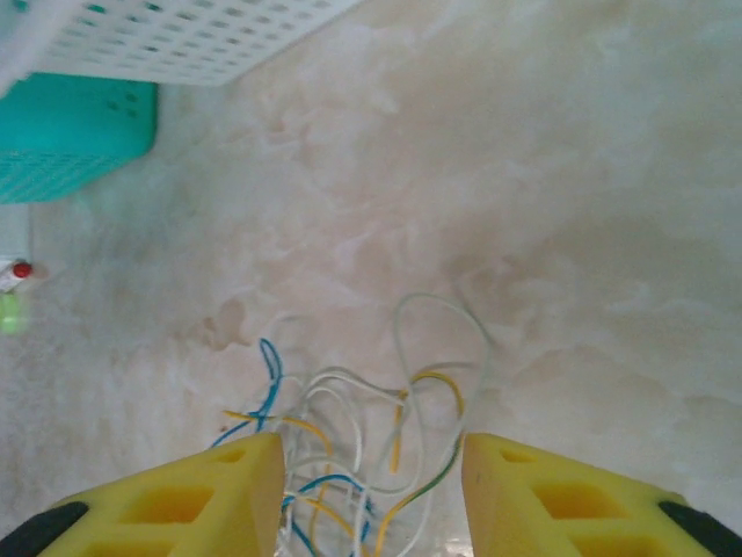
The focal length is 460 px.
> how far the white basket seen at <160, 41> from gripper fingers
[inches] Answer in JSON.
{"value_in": 7.1}
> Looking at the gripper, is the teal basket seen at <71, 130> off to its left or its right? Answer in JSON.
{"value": "left"}
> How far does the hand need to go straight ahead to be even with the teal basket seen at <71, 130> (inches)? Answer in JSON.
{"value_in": 8.0}
